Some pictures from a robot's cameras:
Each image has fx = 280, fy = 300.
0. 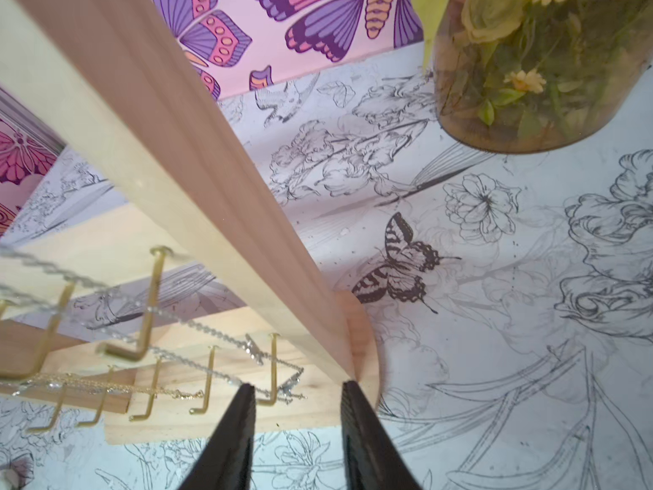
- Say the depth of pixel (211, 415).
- about 22.4 cm
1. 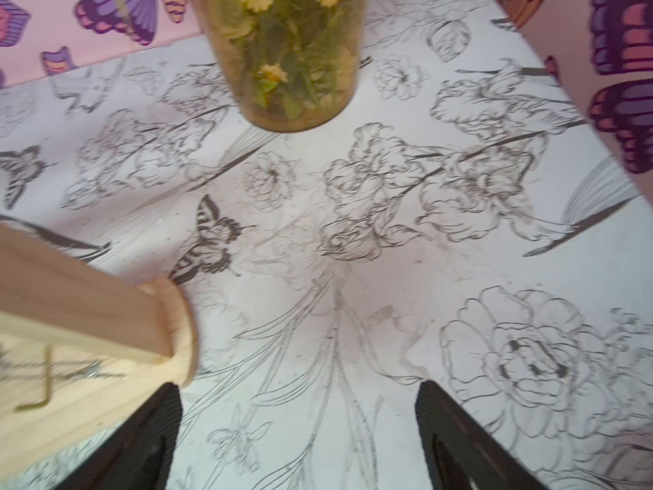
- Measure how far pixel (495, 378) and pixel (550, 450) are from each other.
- about 4.3 cm
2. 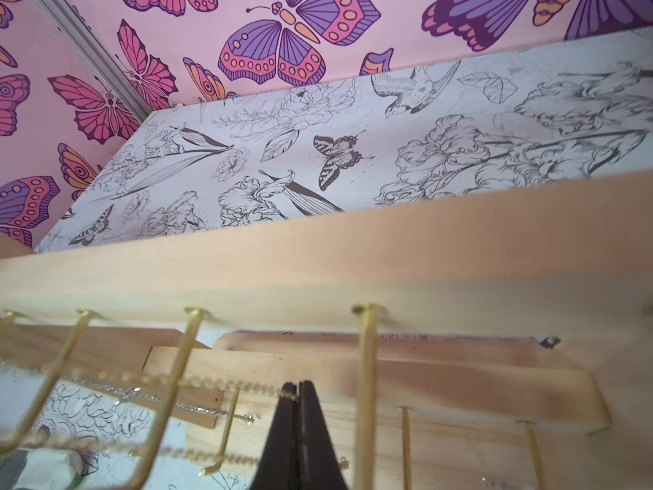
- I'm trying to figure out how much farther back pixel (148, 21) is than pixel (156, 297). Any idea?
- about 42.2 cm
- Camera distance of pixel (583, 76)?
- about 29.8 cm
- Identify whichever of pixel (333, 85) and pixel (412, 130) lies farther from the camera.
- pixel (333, 85)
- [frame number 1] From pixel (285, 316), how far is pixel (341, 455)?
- about 9.5 cm
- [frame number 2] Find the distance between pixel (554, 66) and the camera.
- about 31.6 cm
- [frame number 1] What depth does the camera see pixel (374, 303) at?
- about 23.0 cm
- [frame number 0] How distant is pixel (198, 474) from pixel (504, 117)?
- about 28.6 cm
